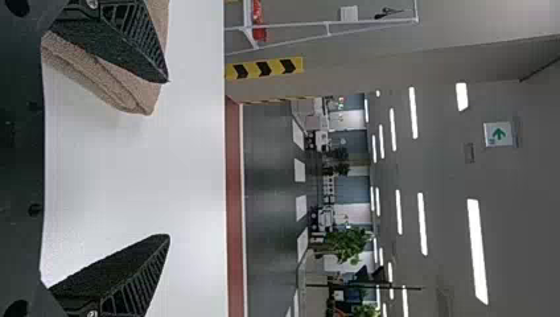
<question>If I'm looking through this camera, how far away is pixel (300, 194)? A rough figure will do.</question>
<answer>About 7.5 m.</answer>
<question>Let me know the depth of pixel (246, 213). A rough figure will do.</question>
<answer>About 3.2 m.</answer>
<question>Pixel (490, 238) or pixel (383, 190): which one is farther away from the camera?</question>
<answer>Pixel (383, 190).</answer>
